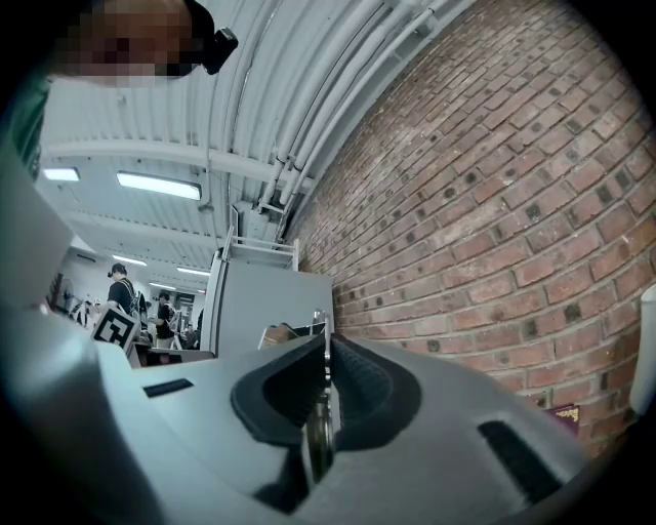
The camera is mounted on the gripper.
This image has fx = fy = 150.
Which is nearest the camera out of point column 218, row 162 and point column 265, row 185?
Point column 218, row 162 is closer.
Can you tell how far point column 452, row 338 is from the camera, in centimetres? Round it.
Looks like 32 centimeters.
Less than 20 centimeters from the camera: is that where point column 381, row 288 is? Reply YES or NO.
NO
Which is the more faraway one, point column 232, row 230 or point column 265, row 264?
Point column 265, row 264, I'd say.
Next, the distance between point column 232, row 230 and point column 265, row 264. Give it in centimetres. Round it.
approx 44 centimeters
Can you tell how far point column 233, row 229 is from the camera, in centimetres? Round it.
Point column 233, row 229 sits about 113 centimeters away.
